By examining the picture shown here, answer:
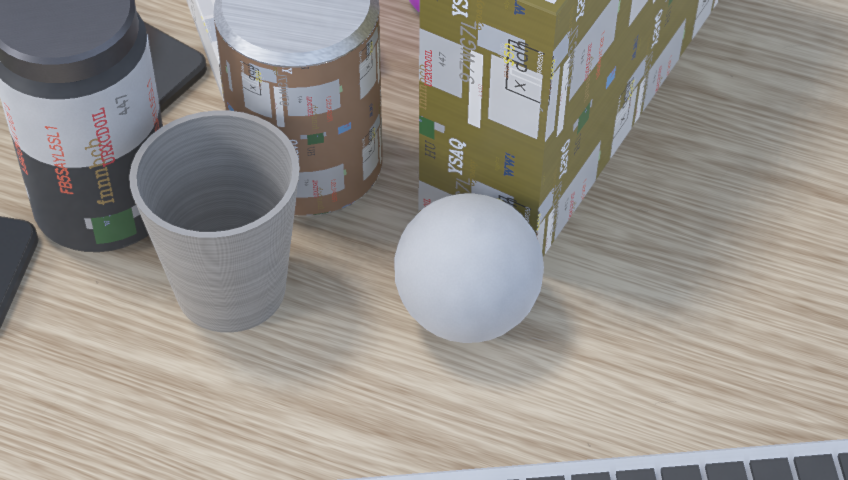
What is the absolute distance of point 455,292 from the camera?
0.707 m

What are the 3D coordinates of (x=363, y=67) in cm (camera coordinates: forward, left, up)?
(73.8, 2.7, 7.7)

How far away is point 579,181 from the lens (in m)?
0.787

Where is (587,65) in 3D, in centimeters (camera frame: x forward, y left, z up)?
(71.9, -7.1, 7.6)

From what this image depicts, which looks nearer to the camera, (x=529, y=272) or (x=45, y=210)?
(x=529, y=272)

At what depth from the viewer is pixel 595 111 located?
76.1cm

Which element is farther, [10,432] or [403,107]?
[403,107]

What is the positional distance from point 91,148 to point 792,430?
0.331 meters

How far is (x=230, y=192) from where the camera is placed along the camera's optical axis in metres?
0.760

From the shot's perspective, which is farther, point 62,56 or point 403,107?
point 403,107

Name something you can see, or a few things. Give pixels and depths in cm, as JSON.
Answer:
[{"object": "ball", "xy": [468, 268], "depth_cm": 70.5}, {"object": "can", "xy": [310, 88], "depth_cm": 72.7}]

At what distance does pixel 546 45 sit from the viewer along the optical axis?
0.665 meters

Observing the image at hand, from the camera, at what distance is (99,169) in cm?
73.5

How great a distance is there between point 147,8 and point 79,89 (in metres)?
0.203

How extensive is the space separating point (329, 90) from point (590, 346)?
16.6 cm

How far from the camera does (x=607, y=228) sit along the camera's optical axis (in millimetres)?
796

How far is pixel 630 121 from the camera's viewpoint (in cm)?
82.9

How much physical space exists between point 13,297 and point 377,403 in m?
0.179
